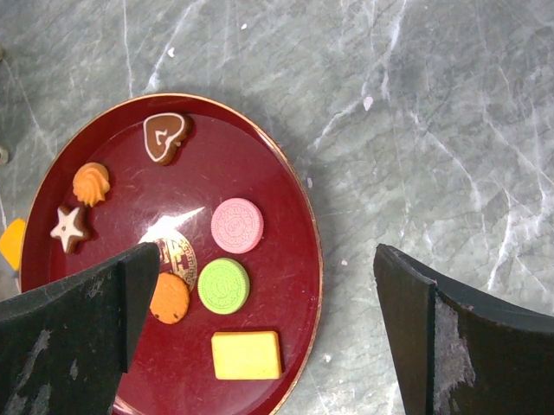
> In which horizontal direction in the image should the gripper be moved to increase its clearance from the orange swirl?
Right.
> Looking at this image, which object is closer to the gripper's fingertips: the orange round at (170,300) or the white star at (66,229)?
The orange round.
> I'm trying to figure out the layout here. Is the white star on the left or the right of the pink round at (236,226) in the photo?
Left.
